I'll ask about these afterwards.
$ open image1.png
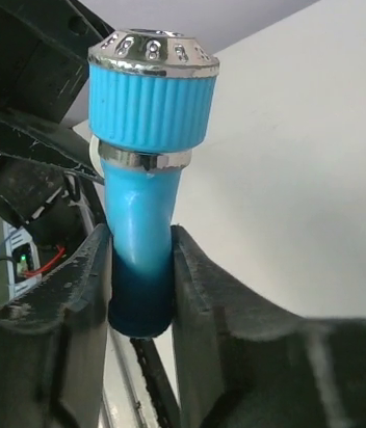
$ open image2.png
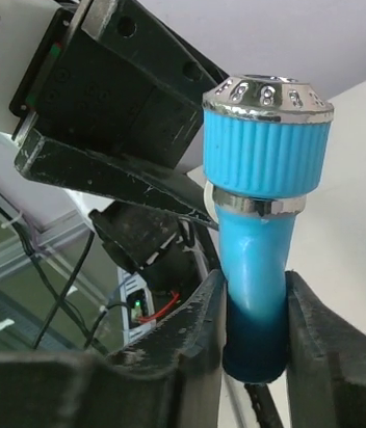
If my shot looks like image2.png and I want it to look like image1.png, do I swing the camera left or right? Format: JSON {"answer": "right"}
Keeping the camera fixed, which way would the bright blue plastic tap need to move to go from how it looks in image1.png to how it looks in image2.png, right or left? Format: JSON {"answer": "right"}
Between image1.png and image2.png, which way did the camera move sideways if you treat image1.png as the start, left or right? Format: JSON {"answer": "left"}
